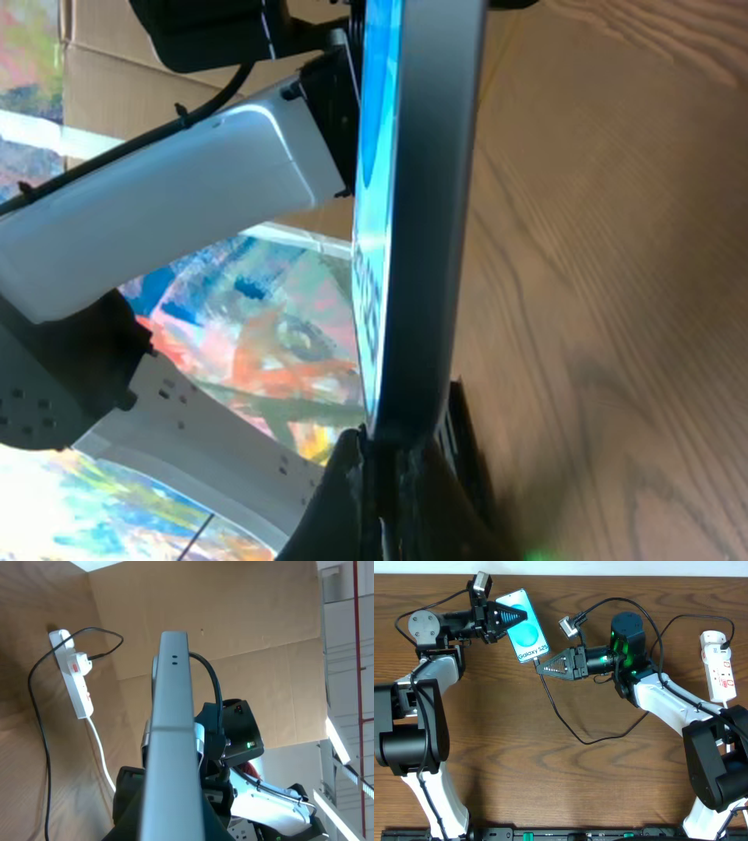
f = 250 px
(1) Need depth of pixel column 319, row 799 from the camera.
Solution: about 3.791 m
(2) Report the depth value at the socket near column 77, row 677.
Solution: about 0.566 m
(3) Is pixel column 328, row 615 nearer to the camera than pixel column 249, row 617, or the other way round?
Solution: pixel column 249, row 617
(4) I want to know how far pixel column 139, row 823 is from the camera.
Solution: about 0.059 m
(5) Report the depth value at pixel column 278, row 744.
Solution: about 1.077 m
(6) I'd like to know the distance between pixel column 278, row 744 and the socket near column 77, row 677.
Solution: about 0.845 m
(7) What depth would a depth sensor at the camera report for pixel column 316, row 609?
Solution: about 0.915 m
(8) How far into the scene is pixel column 215, row 617, counting from the camera?
Solution: about 0.928 m
